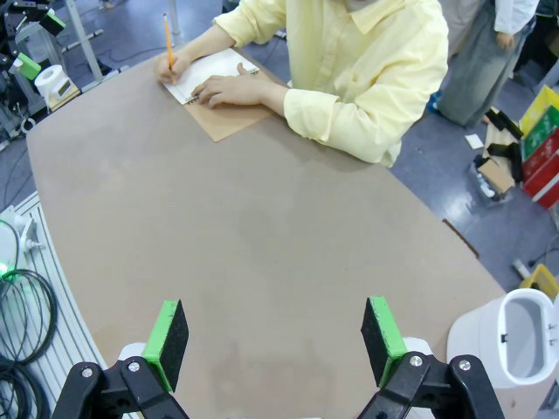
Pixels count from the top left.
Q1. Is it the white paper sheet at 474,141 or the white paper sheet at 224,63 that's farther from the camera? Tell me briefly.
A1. The white paper sheet at 474,141 is further away.

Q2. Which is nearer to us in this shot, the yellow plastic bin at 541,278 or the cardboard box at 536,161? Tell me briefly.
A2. It's the yellow plastic bin.

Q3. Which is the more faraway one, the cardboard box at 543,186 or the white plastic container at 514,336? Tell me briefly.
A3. The farther one is the cardboard box.

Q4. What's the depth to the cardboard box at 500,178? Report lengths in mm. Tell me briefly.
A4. About 1597 millimetres.

